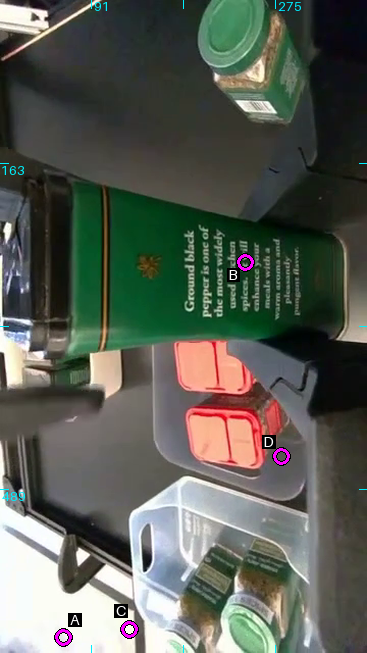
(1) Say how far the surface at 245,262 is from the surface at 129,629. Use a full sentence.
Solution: distance from the surface at 245,262 to the surface at 129,629 is roughly 99.2 in
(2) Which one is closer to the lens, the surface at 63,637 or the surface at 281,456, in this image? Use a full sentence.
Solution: In this photo, of the surface at 63,637 and the surface at 281,456, the one closer to the camera is the surface at 281,456.
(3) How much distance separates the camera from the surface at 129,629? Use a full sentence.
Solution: The distance from the camera to the surface at 129,629 is 73.1 in.
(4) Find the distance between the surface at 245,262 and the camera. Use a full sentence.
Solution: The estimated depth of the surface at 245,262 from the camera is 2.9 in.
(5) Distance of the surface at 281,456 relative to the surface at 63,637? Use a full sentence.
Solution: The vector from the surface at 63,637 to the surface at 281,456 has a length of 116.8 in.
